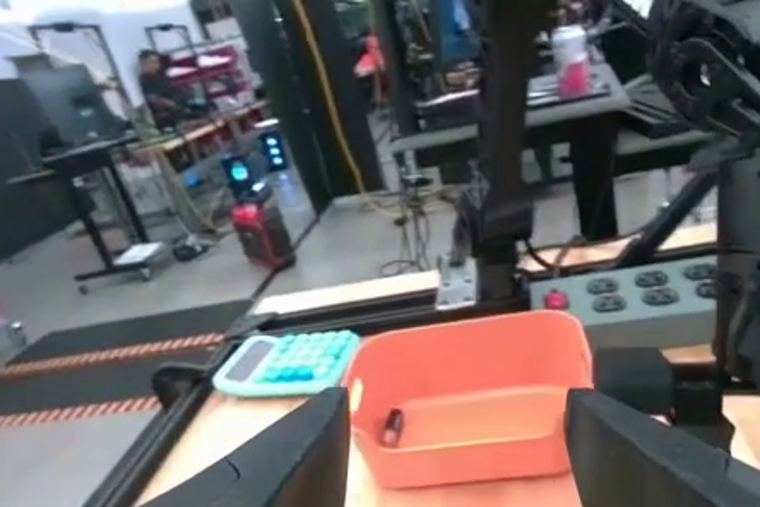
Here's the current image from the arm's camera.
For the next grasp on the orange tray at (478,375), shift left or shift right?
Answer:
Right
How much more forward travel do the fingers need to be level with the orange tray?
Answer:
Approx. 39.0 centimetres
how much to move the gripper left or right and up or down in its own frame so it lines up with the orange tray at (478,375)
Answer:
4.5 centimetres right and 18.5 centimetres down
